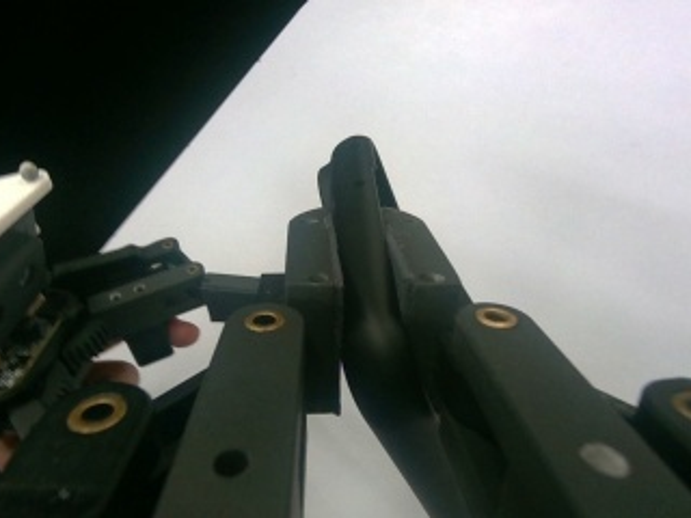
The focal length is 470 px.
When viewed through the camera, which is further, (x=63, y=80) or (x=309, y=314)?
(x=63, y=80)

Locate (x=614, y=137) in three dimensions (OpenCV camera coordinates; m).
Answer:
(0.153, -0.070, 0.275)

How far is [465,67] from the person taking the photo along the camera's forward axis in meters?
0.360

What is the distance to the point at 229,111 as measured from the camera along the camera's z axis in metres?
0.497

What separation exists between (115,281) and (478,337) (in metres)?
0.175

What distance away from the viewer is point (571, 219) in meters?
0.264

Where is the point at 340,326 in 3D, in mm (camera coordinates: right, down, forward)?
(-1, 12, 84)

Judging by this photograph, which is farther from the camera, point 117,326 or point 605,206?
point 605,206

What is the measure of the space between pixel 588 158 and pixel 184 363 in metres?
0.306

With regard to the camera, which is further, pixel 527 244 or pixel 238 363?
pixel 527 244

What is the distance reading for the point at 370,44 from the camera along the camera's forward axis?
0.432 m

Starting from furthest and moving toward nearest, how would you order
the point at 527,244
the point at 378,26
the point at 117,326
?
1. the point at 378,26
2. the point at 527,244
3. the point at 117,326

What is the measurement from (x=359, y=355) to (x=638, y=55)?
12.11 inches

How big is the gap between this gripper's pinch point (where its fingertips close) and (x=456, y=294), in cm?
3.4

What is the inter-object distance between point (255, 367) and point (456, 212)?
25.5 centimetres

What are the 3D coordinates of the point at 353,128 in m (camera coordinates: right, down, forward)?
(0.006, -0.108, 0.389)

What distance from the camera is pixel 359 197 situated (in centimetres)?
11.8

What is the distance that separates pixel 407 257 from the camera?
0.302 ft

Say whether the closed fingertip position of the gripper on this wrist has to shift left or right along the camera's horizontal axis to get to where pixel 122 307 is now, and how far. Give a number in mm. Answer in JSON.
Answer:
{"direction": "left", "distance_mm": 92}

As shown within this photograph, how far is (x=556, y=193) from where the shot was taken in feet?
0.905

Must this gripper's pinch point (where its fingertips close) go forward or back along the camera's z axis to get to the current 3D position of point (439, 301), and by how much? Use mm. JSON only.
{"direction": "back", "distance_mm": 30}

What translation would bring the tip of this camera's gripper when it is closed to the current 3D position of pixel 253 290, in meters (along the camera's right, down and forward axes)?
(-0.041, 0.007, 0.081)

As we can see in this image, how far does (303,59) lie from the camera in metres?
0.476

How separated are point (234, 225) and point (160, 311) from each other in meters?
0.219

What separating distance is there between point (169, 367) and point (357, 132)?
24.0 centimetres

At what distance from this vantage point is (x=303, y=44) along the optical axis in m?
0.489

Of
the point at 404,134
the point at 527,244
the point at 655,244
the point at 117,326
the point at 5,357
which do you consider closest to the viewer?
the point at 5,357
